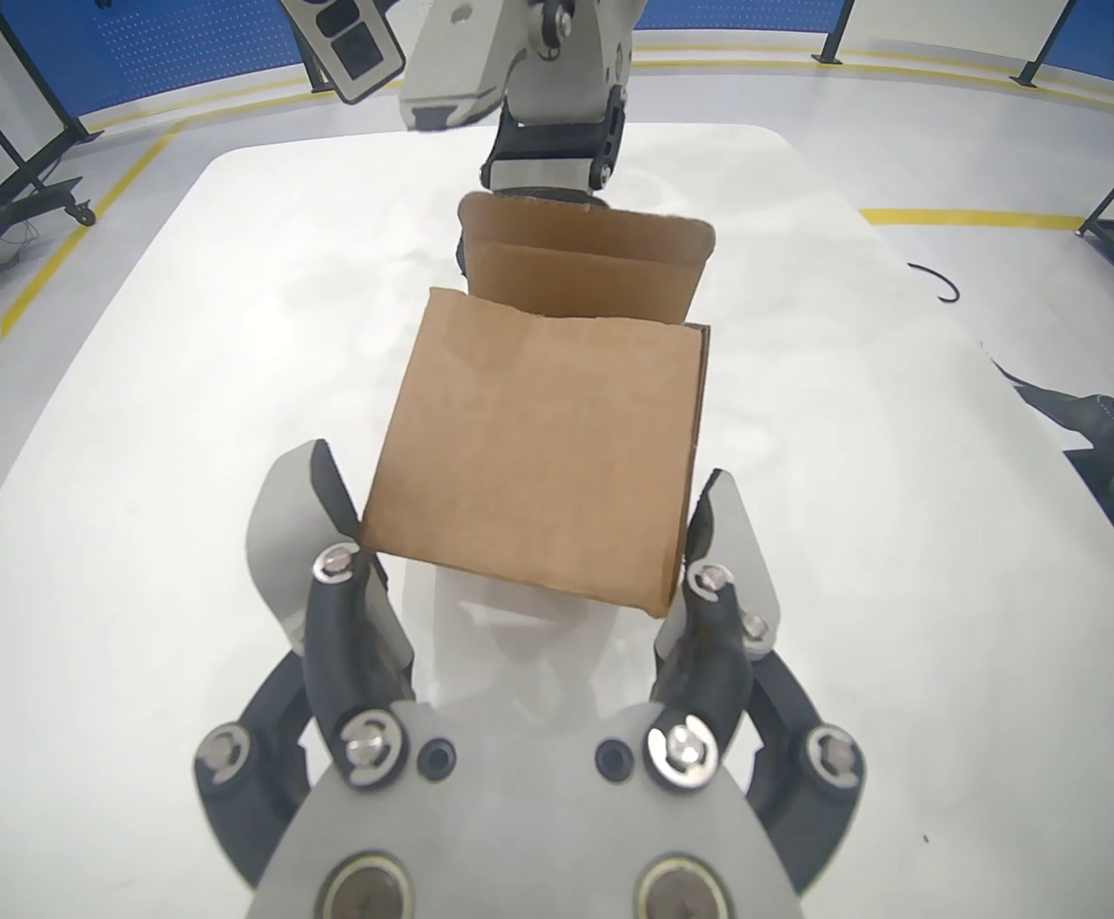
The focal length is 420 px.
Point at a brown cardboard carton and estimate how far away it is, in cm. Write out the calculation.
Pixel: (540, 445)
Edge pixels: (411, 356), (698, 424)
Size in pixels = sqrt((698 - 411)^2 + (424 - 356)^2) = 295 px
Physical size ≈ 8.4 cm
Depth = focal length * physical size / size in pixels = 420 * 8.4 / 295 = 12.0 cm
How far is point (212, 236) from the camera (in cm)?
32.1
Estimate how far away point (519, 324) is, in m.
0.12
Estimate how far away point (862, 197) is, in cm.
143.9
